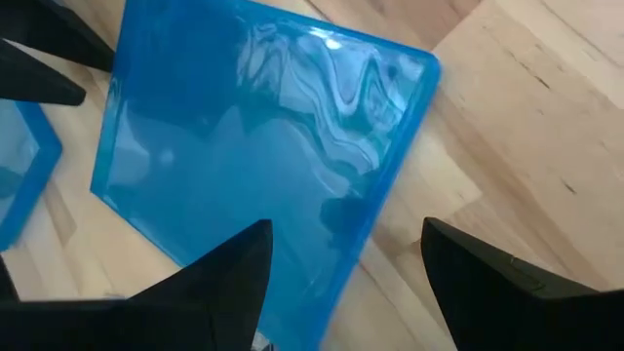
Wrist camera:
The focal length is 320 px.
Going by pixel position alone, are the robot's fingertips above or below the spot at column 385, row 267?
above
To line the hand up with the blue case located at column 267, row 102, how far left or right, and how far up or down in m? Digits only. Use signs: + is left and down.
(+0.033, -0.037)
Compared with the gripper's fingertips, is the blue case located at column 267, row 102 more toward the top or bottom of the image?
top
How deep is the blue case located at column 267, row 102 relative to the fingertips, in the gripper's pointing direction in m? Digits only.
0.053
